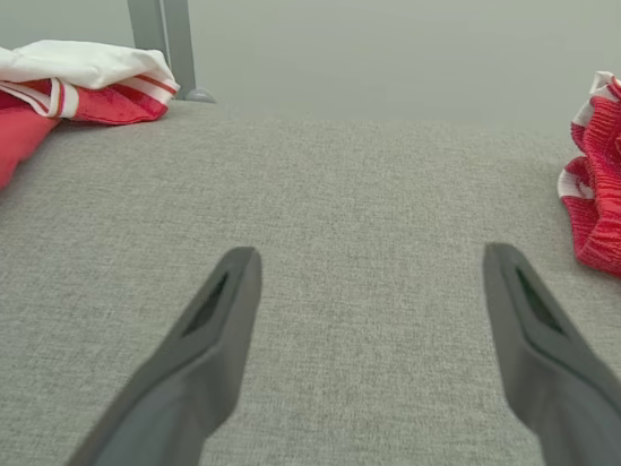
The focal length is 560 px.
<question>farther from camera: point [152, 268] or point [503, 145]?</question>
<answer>Point [503, 145] is farther.</answer>
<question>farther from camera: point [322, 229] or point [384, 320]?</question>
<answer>Point [322, 229] is farther.</answer>
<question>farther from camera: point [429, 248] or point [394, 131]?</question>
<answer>Point [394, 131] is farther.</answer>
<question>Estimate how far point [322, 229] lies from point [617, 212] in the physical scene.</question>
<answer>Approximately 0.14 m.</answer>
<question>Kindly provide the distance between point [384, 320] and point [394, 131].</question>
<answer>It's about 0.20 m.</answer>
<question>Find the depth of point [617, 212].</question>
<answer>The depth is 0.25 m.</answer>
